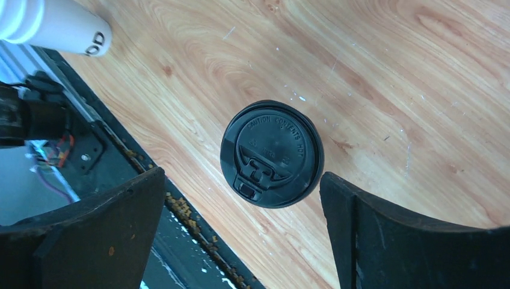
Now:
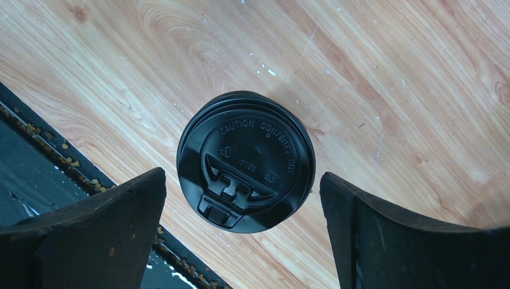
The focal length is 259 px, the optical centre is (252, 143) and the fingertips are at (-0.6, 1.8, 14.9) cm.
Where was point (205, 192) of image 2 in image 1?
[239, 174]
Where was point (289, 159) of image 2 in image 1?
[298, 145]
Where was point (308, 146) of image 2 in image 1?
[316, 140]
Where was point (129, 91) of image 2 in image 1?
[196, 120]
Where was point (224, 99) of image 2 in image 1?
[251, 105]
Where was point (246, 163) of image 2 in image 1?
[267, 150]
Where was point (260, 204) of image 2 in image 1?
[279, 182]
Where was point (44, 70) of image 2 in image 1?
[143, 109]
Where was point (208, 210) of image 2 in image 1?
[241, 187]
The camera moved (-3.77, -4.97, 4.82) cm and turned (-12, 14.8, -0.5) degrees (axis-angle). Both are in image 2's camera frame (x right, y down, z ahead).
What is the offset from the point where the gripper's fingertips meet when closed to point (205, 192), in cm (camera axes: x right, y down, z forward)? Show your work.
In image 1: (239, 174)
Lens distortion: small
With the camera's turn undone = (239, 174) rotated by (12, -14.8, 0.5) degrees = (169, 119)
Shift in y = 119 - 192 = -73 px
Pixels from centre = 119 - 143 = -24 px
Depth = (focal length × move down - pixels from centre × move ahead) / shift = (259 × (-4.97) - (-24) × 4.82) / (-73) = (-1287.23 - (-115.68)) / (-73) = -1171.55 / (-73) = 16.0 cm
Right of the camera = (x - centre x) × depth / focal length = (205 - 252) × 16.0 / 259 = -2.9 cm
Down from the camera = (y - centre y) × depth / focal length = (192 - 143) × 16.0 / 259 = 3.0 cm
From the fingertips = (right, down, depth) - fingertips = (-2.9, 3.0, 16.0) - (-0.6, 1.8, 14.9) = (-2.3, 1.2, 1.1) cm
Is that point where the fingertips would close? maybe
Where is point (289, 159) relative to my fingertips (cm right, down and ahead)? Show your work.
In image 1: (298, 145)
Lens distortion: small
With the camera's turn undone = (298, 145) rotated by (12, -14.8, 0.5) degrees = (231, 90)
Shift in y = 90 - 159 = -69 px
Pixels from centre = 90 - 143 = -53 px
Depth = (focal length × move down - pixels from centre × move ahead) / shift = (259 × (-4.97) - (-53) × 4.82) / (-69) = (-1287.23 - (-255.46)) / (-69) = -1031.77 / (-69) = 15.0 cm
Right of the camera = (x - centre x) × depth / focal length = (289 - 252) × 15.0 / 259 = 2.1 cm
Down from the camera = (y - centre y) × depth / focal length = (159 - 143) × 15.0 / 259 = 0.9 cm
From the fingertips = (right, down, depth) - fingertips = (2.1, 0.9, 15.0) - (-0.6, 1.8, 14.9) = (2.7, -0.9, 0.1) cm
Is that point where the fingertips would close? maybe
